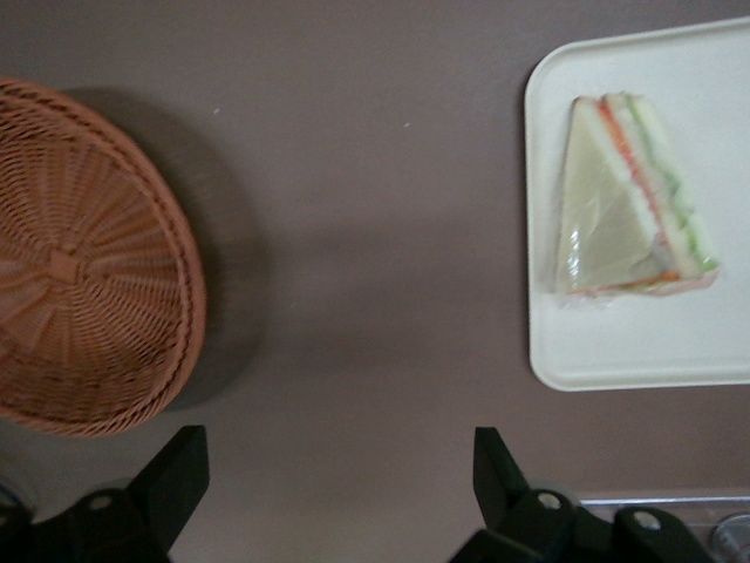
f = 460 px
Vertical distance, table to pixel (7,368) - 2.7 centimeters
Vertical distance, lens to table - 36.6 centimeters
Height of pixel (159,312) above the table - 1.5 centimeters
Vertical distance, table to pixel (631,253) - 3.0 centimeters
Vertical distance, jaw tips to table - 22.8 centimeters
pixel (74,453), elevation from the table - 0.0 centimeters
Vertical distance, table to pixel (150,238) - 1.6 centimeters
